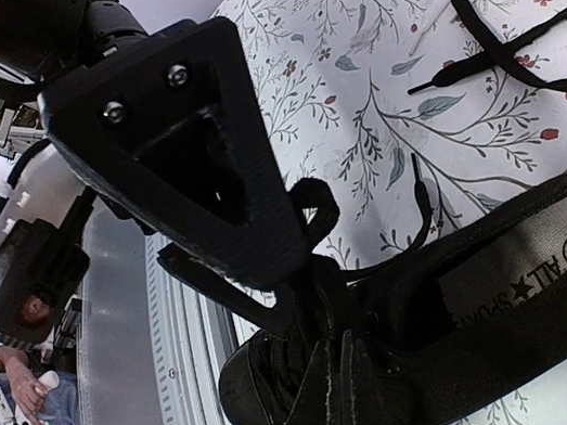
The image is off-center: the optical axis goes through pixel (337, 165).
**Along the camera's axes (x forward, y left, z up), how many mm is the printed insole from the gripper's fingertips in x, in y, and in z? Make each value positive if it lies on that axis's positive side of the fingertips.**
(43, -70, 8)

